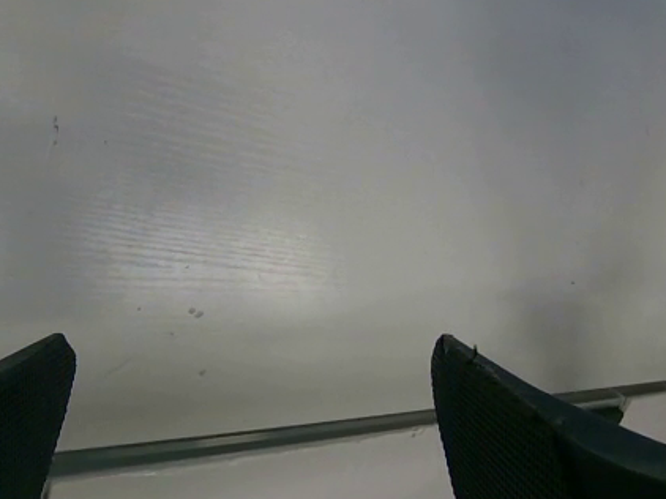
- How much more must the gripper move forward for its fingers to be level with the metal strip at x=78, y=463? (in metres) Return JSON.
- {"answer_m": 0.047}
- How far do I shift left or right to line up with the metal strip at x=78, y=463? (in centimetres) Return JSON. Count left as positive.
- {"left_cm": 9.8}
